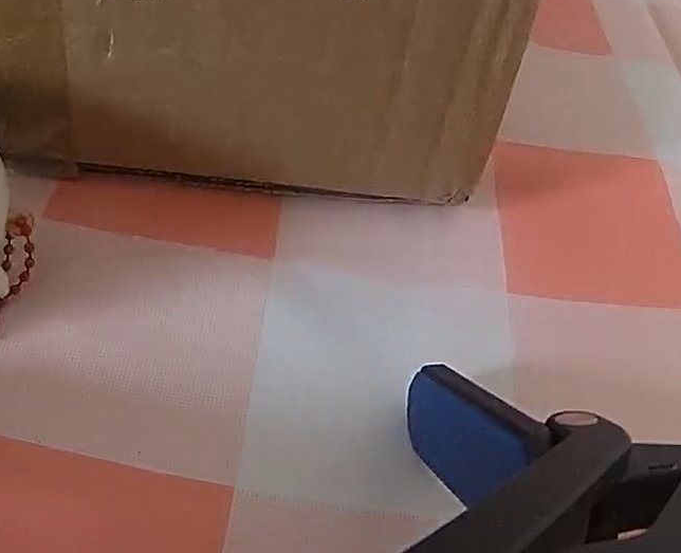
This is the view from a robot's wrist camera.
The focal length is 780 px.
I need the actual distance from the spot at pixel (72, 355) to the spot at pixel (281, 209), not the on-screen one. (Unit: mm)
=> The distance is about 63 millimeters.
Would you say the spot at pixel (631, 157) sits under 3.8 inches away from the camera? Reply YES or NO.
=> NO
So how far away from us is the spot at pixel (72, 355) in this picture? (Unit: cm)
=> Roughly 15.5 centimeters from the viewpoint.
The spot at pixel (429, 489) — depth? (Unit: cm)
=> The depth is 15.1 centimeters.
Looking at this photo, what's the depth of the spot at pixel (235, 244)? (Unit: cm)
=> Estimated at 18.2 centimeters.
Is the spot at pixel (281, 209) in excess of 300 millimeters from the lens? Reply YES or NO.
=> NO
